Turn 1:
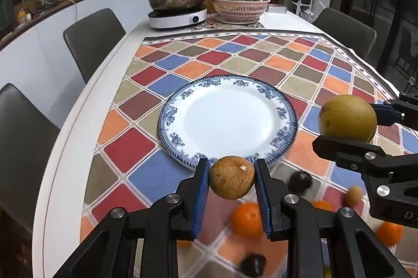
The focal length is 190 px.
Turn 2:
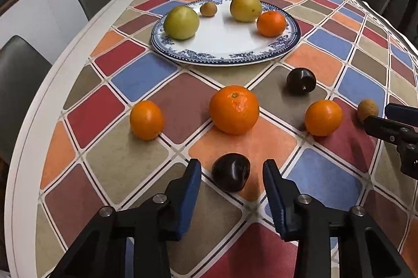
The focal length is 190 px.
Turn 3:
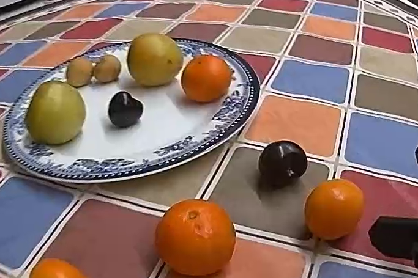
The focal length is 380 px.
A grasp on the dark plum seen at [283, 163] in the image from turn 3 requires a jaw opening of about 32 mm.
